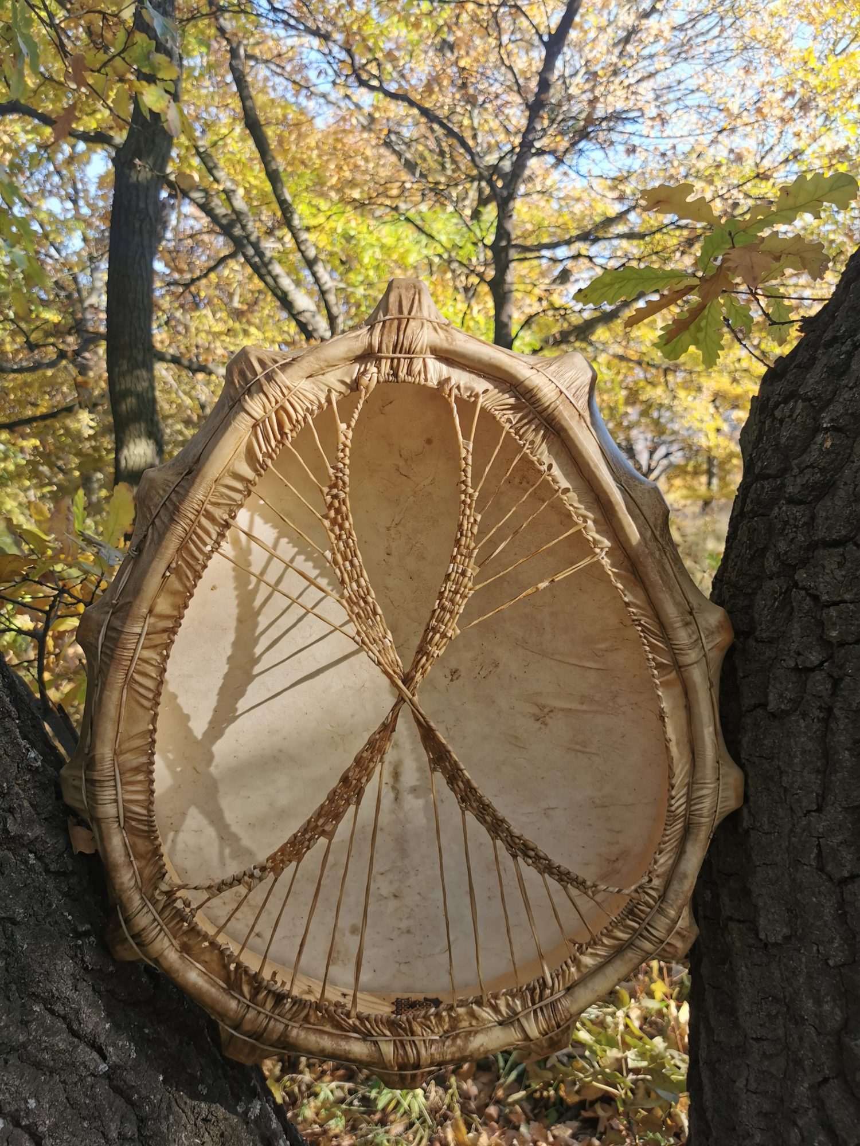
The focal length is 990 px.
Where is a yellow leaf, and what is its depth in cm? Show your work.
Pixel: (677, 203)
Edge pixels: (642, 192), (715, 215)
Size in the image = √((715 − 642)² + (215 − 192)²) = 77 px
Physical size ≈ 5.5 cm
Distance = focal length × physical size / size in the image = 990 × 5.5 / 77 = 70.7 cm
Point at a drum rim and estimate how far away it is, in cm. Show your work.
Pixel: (129, 638)
Edge pixels: (353, 334), (410, 1068)
Size in the image = √((410 − 353)² + (1068 − 334)²) = 736 px
Physical size ≈ 48.7 cm
Distance = focal length × physical size / size in the image = 990 × 48.7 / 736 = 65.5 cm
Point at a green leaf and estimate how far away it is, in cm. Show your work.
Pixel: (630, 283)
Edge pixels: (575, 293), (691, 275)
Size in the image = √((691 − 575)² + (293 − 275)²) = 117 px
Physical size ≈ 8.6 cm
Distance = focal length × physical size / size in the image = 990 × 8.6 / 117 = 72.8 cm
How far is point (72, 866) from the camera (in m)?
0.654
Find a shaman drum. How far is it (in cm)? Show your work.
Pixel: (402, 703)
Edge pixels: (391, 1076), (414, 285)
Size in the image = √((414 − 391)² + (1076 − 285)²) = 791 px
Physical size ≈ 61.5 cm
Distance = focal length × physical size / size in the image = 990 × 61.5 / 791 = 77.0 cm
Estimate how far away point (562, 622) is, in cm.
84.3
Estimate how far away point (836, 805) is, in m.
0.639
